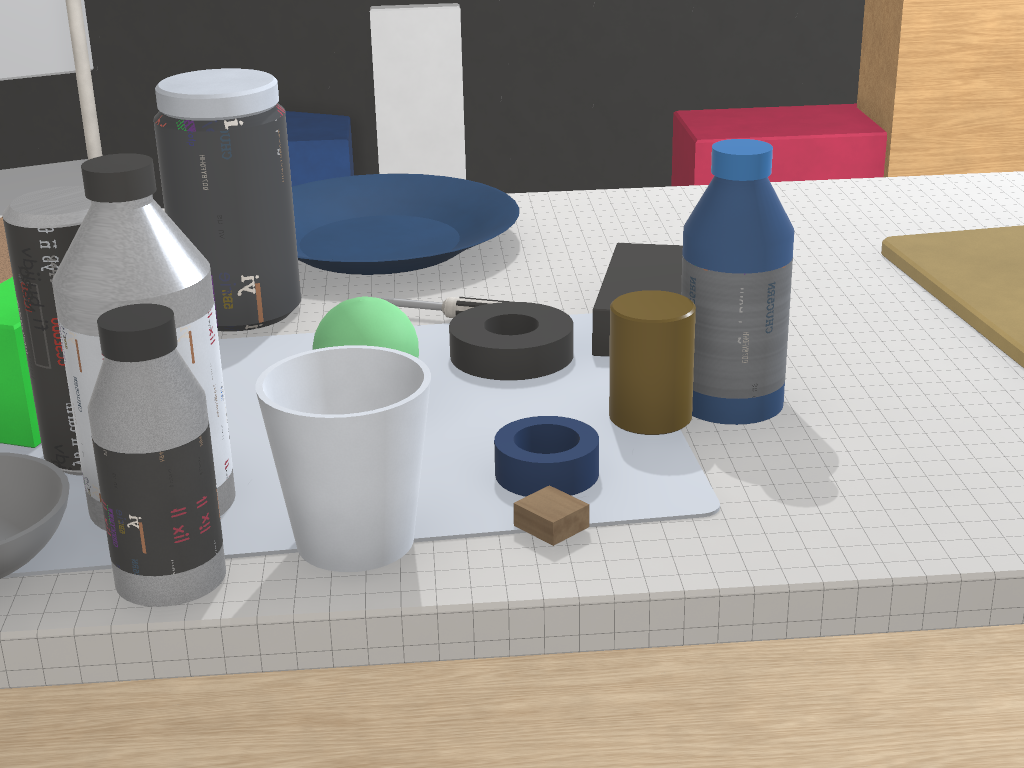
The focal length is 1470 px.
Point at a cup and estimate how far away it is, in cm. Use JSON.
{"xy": [348, 456], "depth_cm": 60.5}
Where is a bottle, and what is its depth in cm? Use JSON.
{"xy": [154, 462], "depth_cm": 58.8}
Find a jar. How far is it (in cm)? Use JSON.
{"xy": [232, 188], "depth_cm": 85.3}
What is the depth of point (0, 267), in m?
0.923
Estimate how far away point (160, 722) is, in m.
2.010
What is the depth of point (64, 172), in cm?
282.0
